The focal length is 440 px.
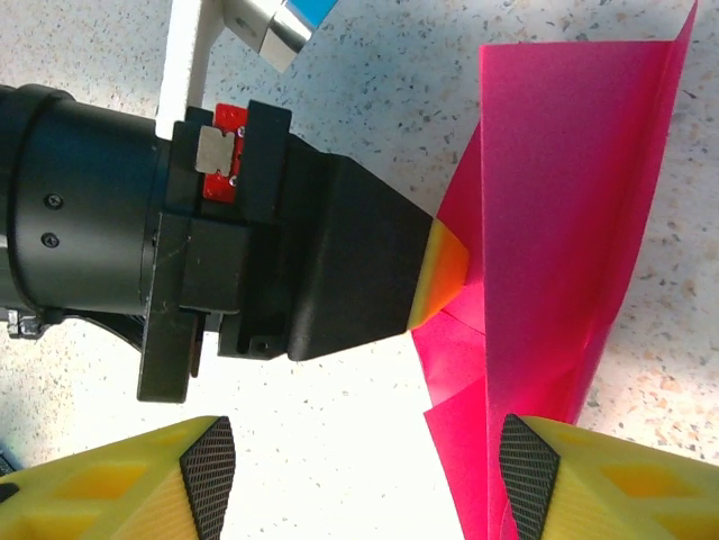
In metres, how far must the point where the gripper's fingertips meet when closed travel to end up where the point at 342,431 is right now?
0.109

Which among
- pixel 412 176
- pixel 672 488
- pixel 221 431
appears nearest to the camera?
pixel 672 488

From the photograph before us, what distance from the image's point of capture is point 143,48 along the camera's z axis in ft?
0.906

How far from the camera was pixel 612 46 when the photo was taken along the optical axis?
0.437 ft

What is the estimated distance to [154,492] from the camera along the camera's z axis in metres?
0.061

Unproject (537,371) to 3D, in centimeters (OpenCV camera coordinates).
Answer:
(5.8, 3.2, 14.4)

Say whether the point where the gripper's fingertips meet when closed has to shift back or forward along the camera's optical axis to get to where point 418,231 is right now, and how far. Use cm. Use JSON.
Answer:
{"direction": "forward", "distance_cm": 3.5}

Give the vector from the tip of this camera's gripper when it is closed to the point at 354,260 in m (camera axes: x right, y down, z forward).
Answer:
(-0.003, -0.039, 0.031)

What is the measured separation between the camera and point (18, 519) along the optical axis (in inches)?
2.23

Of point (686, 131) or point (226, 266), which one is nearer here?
point (226, 266)

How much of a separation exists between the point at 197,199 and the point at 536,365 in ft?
0.376

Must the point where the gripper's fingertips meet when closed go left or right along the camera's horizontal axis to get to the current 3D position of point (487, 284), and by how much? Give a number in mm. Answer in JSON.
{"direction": "right", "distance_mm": 40}

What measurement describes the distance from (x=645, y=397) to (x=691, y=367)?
1.6cm

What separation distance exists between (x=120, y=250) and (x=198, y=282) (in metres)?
0.029

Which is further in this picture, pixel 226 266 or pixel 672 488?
pixel 226 266

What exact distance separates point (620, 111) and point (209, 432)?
0.144 meters

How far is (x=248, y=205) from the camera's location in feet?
0.306

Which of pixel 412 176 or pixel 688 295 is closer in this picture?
pixel 688 295

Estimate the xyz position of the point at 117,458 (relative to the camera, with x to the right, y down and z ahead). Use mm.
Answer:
(-39, 30, 71)

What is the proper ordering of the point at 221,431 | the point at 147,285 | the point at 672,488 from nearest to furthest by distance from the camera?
the point at 672,488 < the point at 221,431 < the point at 147,285

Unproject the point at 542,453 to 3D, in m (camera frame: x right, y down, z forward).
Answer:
(0.030, 0.030, 0.074)

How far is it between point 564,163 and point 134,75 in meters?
0.270

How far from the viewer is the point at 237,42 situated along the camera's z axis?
0.761ft

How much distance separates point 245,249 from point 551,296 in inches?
3.92

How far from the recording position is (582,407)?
0.478 ft

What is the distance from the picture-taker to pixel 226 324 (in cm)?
12.1

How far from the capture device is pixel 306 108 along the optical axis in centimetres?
20.8
